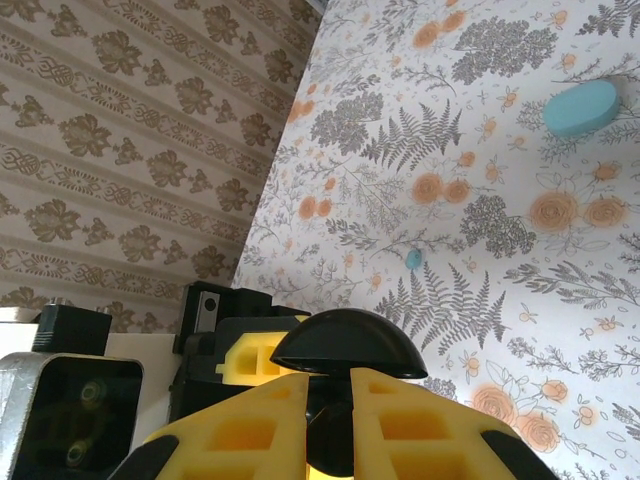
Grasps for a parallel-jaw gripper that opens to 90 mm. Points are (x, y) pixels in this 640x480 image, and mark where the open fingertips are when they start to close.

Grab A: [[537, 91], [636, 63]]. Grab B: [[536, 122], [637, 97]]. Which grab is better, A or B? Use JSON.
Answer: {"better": "B", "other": "misses"}

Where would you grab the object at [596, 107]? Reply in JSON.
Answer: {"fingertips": [[570, 79], [591, 153]]}

